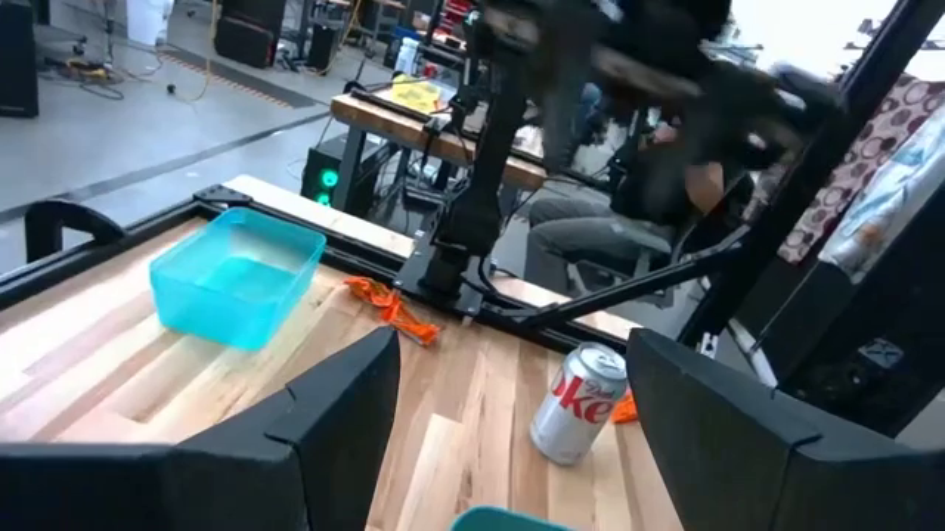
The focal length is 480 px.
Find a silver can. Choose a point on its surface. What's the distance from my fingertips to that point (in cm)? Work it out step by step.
Where the fingertips would meet: at (519, 353), depth ≈ 11.0 cm
Silver can: at (588, 385), depth ≈ 46.4 cm
Ahead = object depth − fingertip depth = 46.4 − 11.0 = 35.4 cm
Right of the fingertips ≈ 9.9 cm
Down from the fingertips ≈ 9.4 cm
Straight-line distance = √(ahead² + right² + down²) = √(35.4² + 9.9² + 9.4²) = 37.9 cm
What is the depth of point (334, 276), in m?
0.674
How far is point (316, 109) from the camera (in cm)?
468.4
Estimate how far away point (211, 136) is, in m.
3.302
